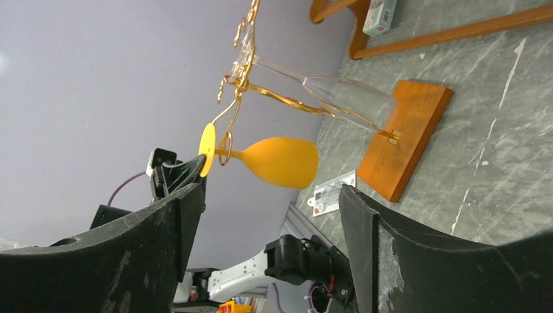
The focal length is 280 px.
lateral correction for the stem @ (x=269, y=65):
Left: 0.011 m
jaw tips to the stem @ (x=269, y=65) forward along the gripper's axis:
0.238 m
